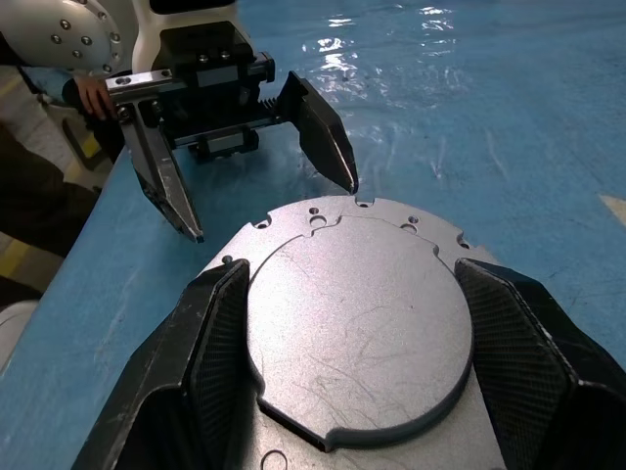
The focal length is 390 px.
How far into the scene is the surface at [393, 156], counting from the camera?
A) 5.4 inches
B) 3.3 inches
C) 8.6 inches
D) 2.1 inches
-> C)
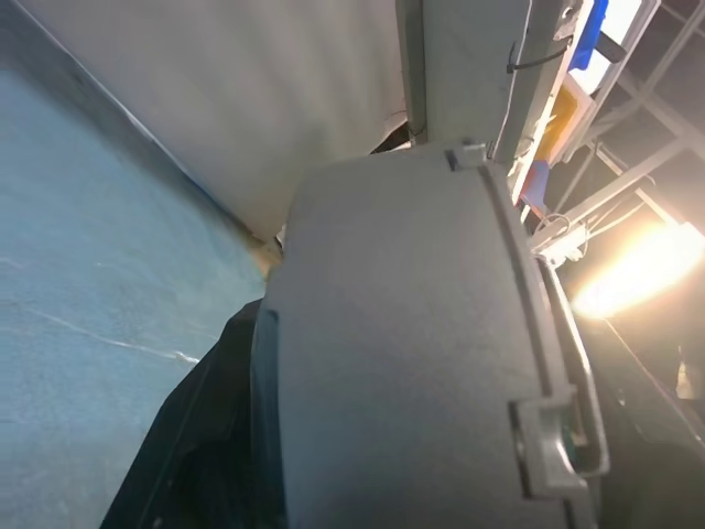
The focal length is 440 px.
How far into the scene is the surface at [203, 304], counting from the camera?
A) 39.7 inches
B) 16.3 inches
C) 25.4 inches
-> B)
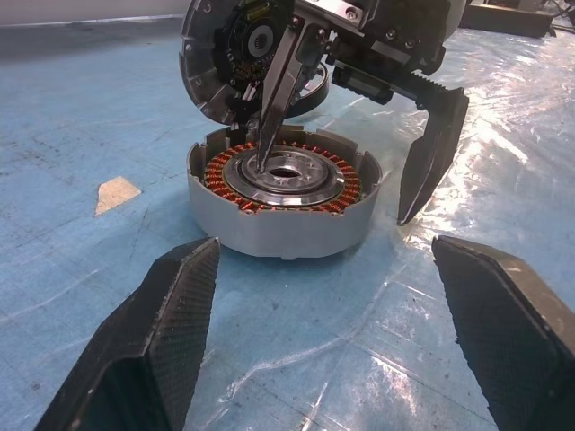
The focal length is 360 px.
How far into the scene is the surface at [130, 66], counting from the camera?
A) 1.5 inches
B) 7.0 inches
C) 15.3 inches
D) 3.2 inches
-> C)
